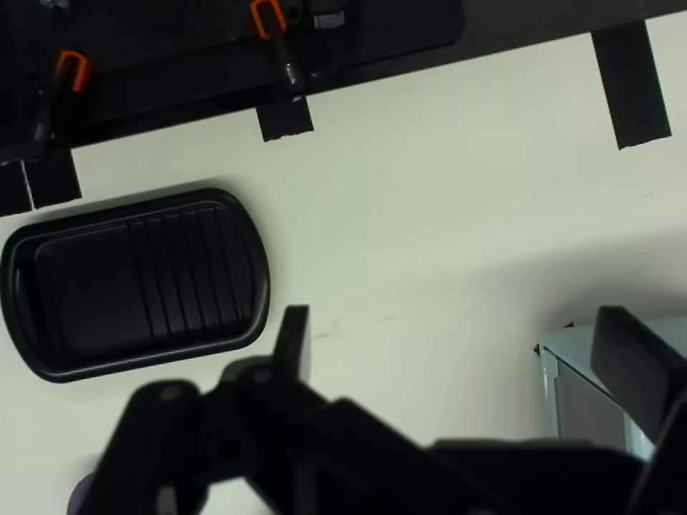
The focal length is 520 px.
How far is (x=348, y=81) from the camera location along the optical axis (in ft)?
1.69

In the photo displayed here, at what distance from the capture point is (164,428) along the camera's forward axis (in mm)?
98

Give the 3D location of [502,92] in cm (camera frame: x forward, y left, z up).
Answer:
(49.5, -15.0, 15.6)

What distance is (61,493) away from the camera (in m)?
0.54

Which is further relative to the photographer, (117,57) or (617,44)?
(117,57)

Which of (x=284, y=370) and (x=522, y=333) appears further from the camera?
(x=522, y=333)

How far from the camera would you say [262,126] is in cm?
50.7

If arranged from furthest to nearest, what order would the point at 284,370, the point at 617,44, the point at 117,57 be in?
the point at 117,57
the point at 617,44
the point at 284,370

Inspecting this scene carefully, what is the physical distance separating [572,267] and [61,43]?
548 millimetres

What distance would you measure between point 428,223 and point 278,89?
0.20 metres

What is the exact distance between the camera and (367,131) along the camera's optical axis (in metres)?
0.50

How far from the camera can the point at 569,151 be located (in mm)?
496

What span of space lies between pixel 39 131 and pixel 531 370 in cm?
53.3

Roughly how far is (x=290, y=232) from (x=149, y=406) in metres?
0.41

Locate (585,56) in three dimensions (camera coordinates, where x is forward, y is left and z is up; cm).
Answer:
(49.0, -22.5, 18.8)

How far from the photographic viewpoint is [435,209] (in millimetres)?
505

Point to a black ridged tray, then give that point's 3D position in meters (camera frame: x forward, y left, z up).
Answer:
(132, 286), at (0.520, 0.208, -0.029)

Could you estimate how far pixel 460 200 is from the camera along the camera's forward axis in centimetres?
50.4
